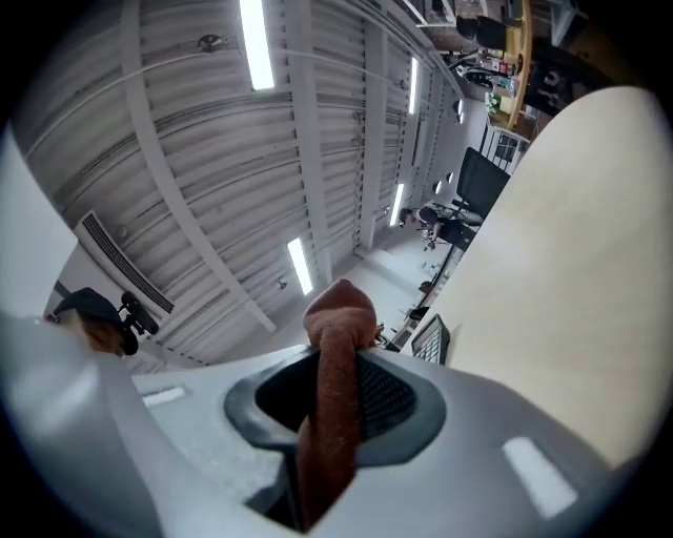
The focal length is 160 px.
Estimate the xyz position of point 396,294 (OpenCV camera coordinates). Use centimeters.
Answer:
(151.9, 66.0, 385.8)

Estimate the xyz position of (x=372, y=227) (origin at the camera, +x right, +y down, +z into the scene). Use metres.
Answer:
(0.966, -1.118, 4.163)

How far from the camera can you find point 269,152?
1.699 metres

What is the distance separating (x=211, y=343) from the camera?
97.46 inches

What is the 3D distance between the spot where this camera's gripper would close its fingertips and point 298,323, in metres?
3.776

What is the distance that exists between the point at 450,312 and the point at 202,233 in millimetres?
2260

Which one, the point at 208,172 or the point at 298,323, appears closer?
the point at 208,172

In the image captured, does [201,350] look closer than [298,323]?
Yes

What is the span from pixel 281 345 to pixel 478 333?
3738mm

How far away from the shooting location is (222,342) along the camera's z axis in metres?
2.691

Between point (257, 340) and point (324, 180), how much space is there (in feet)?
12.071

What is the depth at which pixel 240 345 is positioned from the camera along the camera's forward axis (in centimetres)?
314.0

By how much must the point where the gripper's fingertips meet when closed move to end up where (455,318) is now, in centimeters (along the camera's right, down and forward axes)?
(31.8, 7.9, 24.3)

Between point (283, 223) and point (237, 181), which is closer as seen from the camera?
point (237, 181)

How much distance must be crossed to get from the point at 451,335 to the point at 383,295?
3.720m

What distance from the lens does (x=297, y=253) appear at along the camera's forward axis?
2.211m

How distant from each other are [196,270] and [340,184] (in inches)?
113.21

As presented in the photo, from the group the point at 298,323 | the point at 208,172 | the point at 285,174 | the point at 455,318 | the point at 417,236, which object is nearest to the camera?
the point at 455,318

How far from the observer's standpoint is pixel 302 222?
2.769 m

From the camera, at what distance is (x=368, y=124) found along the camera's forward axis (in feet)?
7.926

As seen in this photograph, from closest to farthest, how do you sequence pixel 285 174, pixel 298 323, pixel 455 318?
pixel 455 318 → pixel 285 174 → pixel 298 323

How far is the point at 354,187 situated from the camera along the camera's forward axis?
331.4 centimetres

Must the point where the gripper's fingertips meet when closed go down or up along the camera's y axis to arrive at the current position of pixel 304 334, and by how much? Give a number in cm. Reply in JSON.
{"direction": "down", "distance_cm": 143.0}

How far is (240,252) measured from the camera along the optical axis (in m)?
2.158

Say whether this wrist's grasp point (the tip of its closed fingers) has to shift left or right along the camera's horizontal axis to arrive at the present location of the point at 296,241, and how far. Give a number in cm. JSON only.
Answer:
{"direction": "left", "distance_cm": 54.0}

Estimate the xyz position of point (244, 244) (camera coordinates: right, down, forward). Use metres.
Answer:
(-1.371, -0.364, 2.150)

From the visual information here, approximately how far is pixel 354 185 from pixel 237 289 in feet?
10.188
